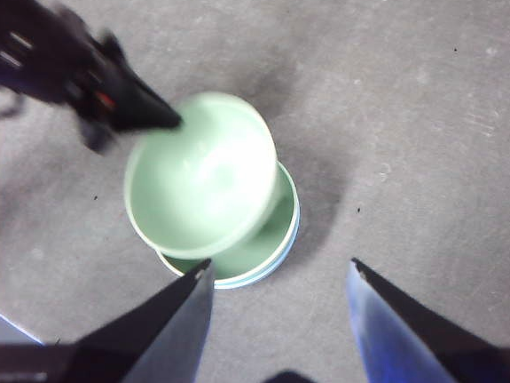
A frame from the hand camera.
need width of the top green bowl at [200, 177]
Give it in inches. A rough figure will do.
About 5 in
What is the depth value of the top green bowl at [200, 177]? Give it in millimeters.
About 364 mm
